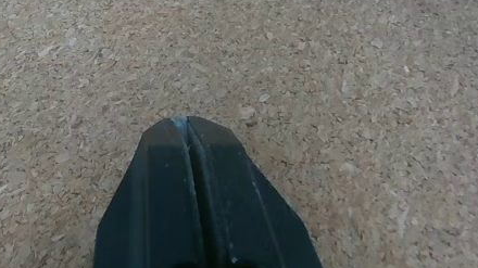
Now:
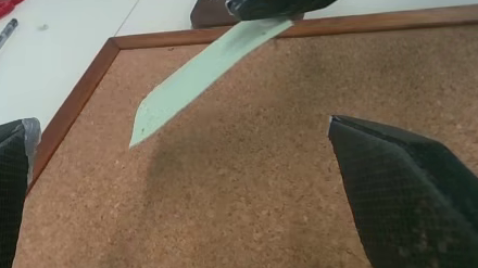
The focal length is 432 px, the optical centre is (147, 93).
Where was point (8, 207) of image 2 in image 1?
on the gripper
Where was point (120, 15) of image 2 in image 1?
out of view
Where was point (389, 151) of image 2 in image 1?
on the gripper
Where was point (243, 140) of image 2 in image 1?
out of view
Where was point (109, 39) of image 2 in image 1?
out of view
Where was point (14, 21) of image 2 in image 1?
out of view
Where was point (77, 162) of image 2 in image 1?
out of view
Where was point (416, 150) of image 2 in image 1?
on the gripper
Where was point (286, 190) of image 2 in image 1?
out of view
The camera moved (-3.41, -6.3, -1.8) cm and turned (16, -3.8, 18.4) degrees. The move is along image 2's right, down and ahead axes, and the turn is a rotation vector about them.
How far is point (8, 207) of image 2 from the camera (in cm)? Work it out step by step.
Same point in image 1: it moves with the camera, so can't triangulate
Depth by eye ≈ 8.2 cm
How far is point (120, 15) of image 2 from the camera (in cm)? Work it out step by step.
Same point in image 1: out of view, so can't triangulate
Depth by eye ≈ 43.5 cm
